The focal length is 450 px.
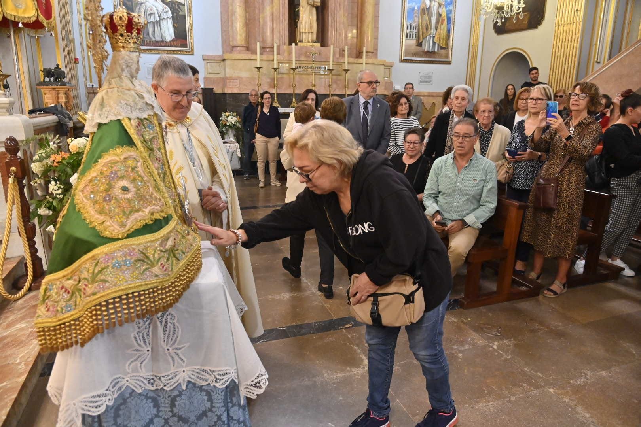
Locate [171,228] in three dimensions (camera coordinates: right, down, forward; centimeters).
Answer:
(-49, 5, 147)

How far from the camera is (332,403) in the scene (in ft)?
8.07

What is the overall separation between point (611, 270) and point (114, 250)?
14.8 ft

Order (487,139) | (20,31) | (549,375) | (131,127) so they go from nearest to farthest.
(131,127)
(549,375)
(487,139)
(20,31)

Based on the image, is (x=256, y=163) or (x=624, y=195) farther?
(x=256, y=163)

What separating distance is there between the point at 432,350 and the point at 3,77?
14.3 ft

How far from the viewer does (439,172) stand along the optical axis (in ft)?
12.3

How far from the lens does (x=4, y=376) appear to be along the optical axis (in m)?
2.27

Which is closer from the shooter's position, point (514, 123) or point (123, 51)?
point (123, 51)

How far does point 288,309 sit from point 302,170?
2.09 metres

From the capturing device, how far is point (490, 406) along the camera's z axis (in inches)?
96.6

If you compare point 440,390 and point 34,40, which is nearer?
point 440,390

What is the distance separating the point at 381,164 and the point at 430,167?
104 inches

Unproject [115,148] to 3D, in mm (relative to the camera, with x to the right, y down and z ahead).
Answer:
(-625, -200, 1369)

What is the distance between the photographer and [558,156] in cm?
383

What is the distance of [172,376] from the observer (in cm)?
167

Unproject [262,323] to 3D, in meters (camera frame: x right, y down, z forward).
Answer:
(-0.38, 0.72, 2.94)

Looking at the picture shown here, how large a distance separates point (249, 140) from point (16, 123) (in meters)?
6.15

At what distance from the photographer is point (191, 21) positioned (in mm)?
10727

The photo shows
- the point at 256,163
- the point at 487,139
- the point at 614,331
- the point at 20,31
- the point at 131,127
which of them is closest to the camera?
the point at 131,127

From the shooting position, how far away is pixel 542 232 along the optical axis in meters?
3.94

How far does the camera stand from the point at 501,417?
7.77 ft

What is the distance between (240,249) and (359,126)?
2504 mm
